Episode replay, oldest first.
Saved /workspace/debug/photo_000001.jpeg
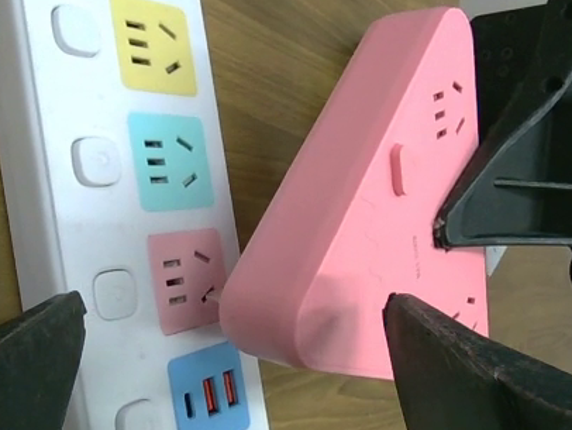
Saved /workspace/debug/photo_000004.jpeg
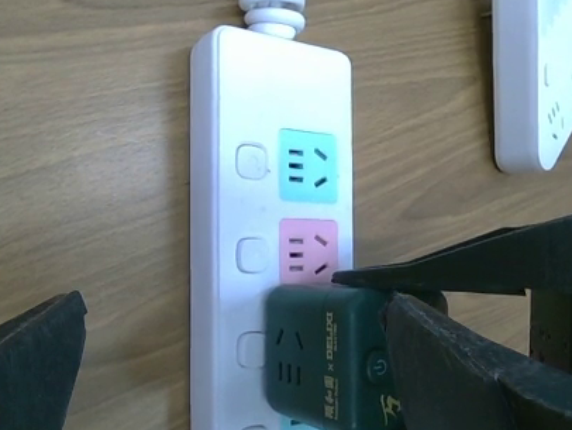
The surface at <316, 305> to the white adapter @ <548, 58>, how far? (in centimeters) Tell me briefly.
~24.9 cm

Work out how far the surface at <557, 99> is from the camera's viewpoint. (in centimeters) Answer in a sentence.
The depth is 37.3 cm.

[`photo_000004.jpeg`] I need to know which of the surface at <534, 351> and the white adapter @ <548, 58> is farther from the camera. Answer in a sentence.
My answer is the white adapter @ <548, 58>.

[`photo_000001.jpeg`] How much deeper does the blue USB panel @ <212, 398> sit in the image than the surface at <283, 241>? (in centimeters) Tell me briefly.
Close to 3.2 cm.

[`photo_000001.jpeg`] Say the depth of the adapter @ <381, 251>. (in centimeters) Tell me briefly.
Close to 17.1 cm.

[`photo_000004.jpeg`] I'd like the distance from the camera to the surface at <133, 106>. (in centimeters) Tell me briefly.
Close to 25.0 cm.

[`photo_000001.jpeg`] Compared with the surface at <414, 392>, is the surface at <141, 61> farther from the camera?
Yes

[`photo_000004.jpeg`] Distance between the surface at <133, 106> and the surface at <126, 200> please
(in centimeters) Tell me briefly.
Best guess: 4.3 cm.

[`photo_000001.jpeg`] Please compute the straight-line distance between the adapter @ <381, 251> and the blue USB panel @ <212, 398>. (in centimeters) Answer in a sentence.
It comes to 8.0 cm.

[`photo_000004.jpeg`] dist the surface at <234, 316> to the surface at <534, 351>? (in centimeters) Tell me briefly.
About 12.2 cm apart.

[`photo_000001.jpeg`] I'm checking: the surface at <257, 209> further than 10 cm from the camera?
Yes

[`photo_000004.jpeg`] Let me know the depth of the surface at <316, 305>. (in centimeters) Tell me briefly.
21.7 cm from the camera.

